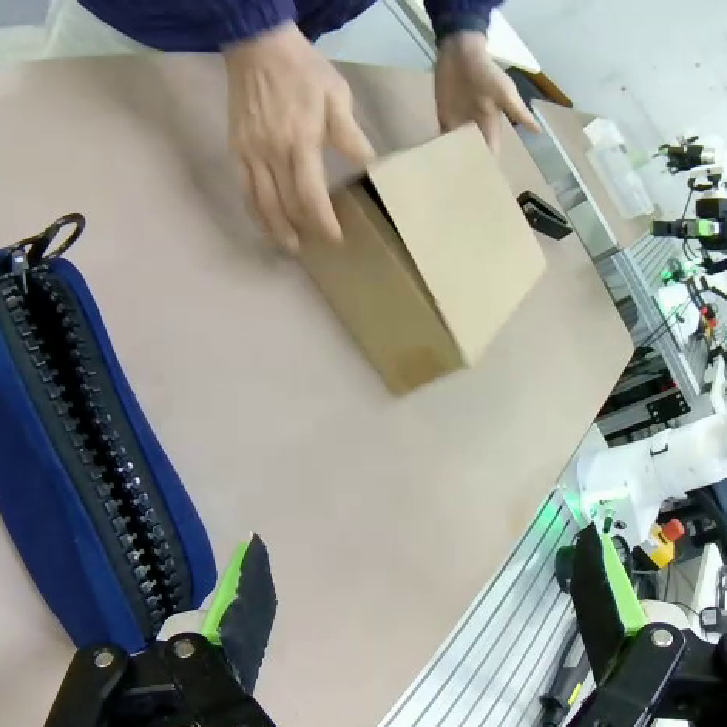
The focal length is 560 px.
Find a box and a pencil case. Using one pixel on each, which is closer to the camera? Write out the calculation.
Box: at (439, 258), depth ≈ 44.5 cm
Pencil case: at (96, 508), depth ≈ 21.2 cm
Depths: 21.2 < 44.5
Closer to the camera: pencil case
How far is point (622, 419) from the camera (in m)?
2.02
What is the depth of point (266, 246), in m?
0.47
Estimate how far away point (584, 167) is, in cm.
184.2
